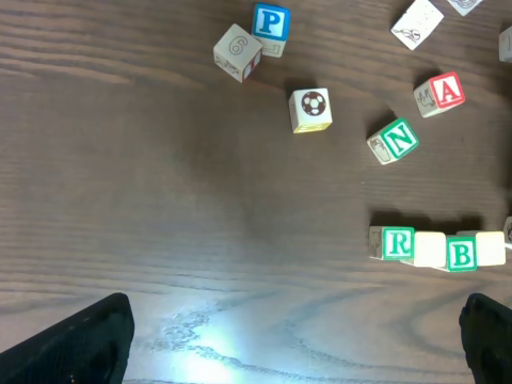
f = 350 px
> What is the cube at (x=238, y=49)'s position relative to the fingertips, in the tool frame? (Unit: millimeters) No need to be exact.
46 millimeters left, 53 millimeters up, 240 millimeters forward
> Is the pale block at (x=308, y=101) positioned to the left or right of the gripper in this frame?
right
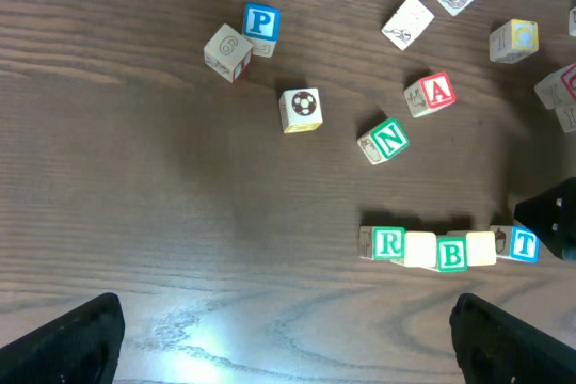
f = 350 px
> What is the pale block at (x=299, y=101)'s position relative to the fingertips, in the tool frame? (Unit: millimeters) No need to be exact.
13 millimeters right, 12 millimeters up, 227 millimeters forward
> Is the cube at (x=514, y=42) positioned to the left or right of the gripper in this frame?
right
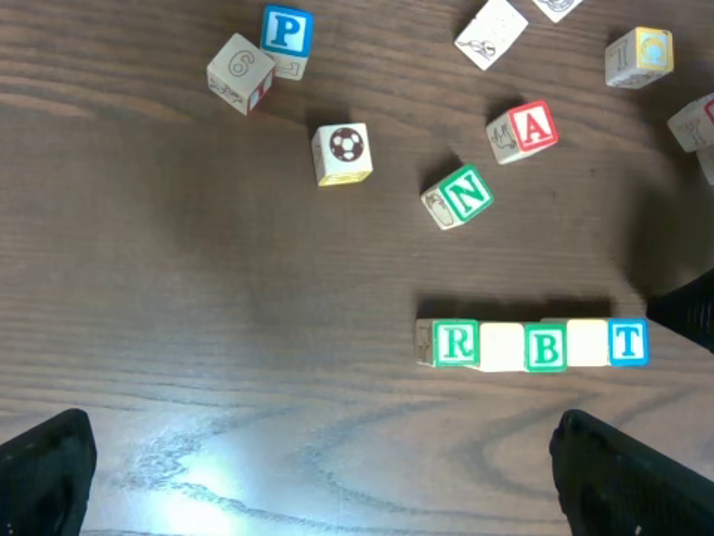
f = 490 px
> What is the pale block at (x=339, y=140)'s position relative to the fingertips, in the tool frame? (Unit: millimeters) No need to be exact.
13 millimeters right, 13 millimeters up, 228 millimeters forward
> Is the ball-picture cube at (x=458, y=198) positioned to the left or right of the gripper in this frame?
right
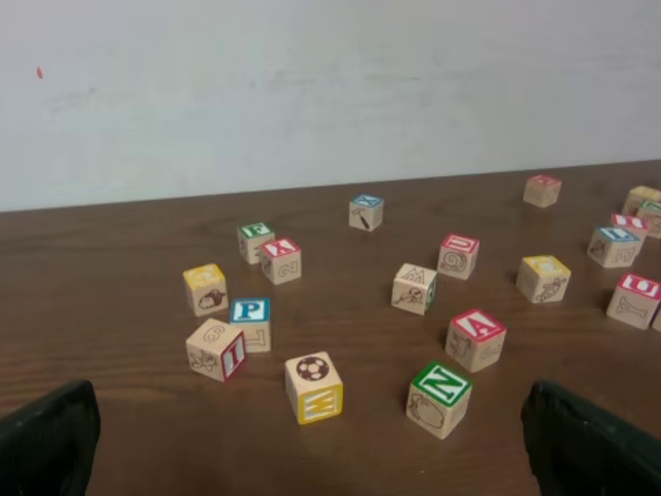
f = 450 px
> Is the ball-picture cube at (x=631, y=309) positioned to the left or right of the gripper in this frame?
right
